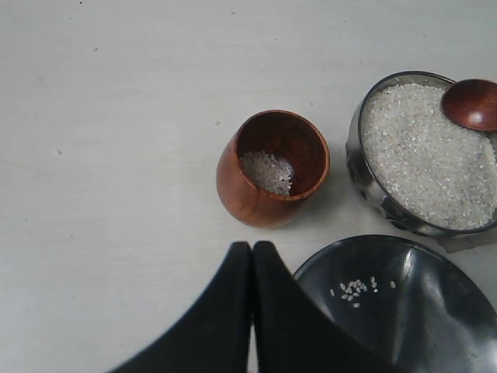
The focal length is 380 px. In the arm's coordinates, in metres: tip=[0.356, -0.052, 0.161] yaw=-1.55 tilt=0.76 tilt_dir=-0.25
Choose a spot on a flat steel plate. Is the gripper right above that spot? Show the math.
Flat steel plate: pixel (418, 327)
Going straight down, the gripper lands at: (189, 296)
Gap right in the image ≈ 0.179 m
Gap up in the image ≈ -0.021 m
Image right, in the arm's axes = (cos(yaw), sin(yaw)) = (cos(-1.55), sin(-1.55)) = (0.021, -1.000)
Image up, in the arm's axes = (-sin(yaw), cos(yaw)) = (1.000, 0.021)
Move = gap right × image right + gap up × image up = 0.179 × (0.021, -1.000) + (-0.021) × (1.000, 0.021) = (-0.017, -0.179) m
Goal = tip + move = (0.356, -0.052) + (-0.017, -0.179) = (0.339, -0.231) m
Distance to move = √((-0.017)² + (-0.179)²) = 0.180 m
Lined up (within 0.02 m)? 0.180 ≥ 0.02, so no
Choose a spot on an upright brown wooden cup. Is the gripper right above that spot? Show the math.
Upright brown wooden cup: pixel (259, 198)
Going straight down, the gripper lands at: (189, 296)
Gap right in the image ≈ 0.032 m
Gap up in the image ≈ 0.055 m
Image right, in the arm's axes = (cos(yaw), sin(yaw)) = (cos(-1.55), sin(-1.55)) = (0.021, -1.000)
Image up, in the arm's axes = (-sin(yaw), cos(yaw)) = (1.000, 0.021)
Move = gap right × image right + gap up × image up = 0.032 × (0.021, -1.000) + 0.055 × (1.000, 0.021) = (0.056, -0.031) m
Goal = tip + move = (0.356, -0.052) + (0.056, -0.031) = (0.412, -0.083) m
Distance to move = √(0.056² + (-0.031)²) = 0.064 m
Lined up (within 0.02 m)? 0.064 ≥ 0.02, so no
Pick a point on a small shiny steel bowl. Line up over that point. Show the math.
Small shiny steel bowl: pixel (359, 182)
Going straight down, the gripper lands at: (189, 296)
Gap right in the image ≈ 0.120 m
Gap up in the image ≈ 0.084 m
Image right, in the arm's axes = (cos(yaw), sin(yaw)) = (cos(-1.55), sin(-1.55)) = (0.021, -1.000)
Image up, in the arm's axes = (-sin(yaw), cos(yaw)) = (1.000, 0.021)
Move = gap right × image right + gap up × image up = 0.120 × (0.021, -1.000) + 0.084 × (1.000, 0.021) = (0.087, -0.118) m
Goal = tip + move = (0.356, -0.052) + (0.087, -0.118) = (0.443, -0.170) m
Distance to move = √(0.087² + (-0.118)²) = 0.147 m
Lined up already (within 0.02 m)? 0.147 ≥ 0.02, so no
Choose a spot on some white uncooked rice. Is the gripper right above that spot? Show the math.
White uncooked rice: pixel (426, 155)
Going straight down, the gripper lands at: (189, 296)
Gap right in the image ≈ 0.172 m
Gap up in the image ≈ 0.105 m
Image right, in the arm's axes = (cos(yaw), sin(yaw)) = (cos(-1.55), sin(-1.55)) = (0.021, -1.000)
Image up, in the arm's axes = (-sin(yaw), cos(yaw)) = (1.000, 0.021)
Move = gap right × image right + gap up × image up = 0.172 × (0.021, -1.000) + 0.105 × (1.000, 0.021) = (0.109, -0.170) m
Goal = tip + move = (0.356, -0.052) + (0.109, -0.170) = (0.465, -0.222) m
Distance to move = √(0.109² + (-0.170)²) = 0.202 m
Lined up (within 0.02 m)? 0.202 ≥ 0.02, so no
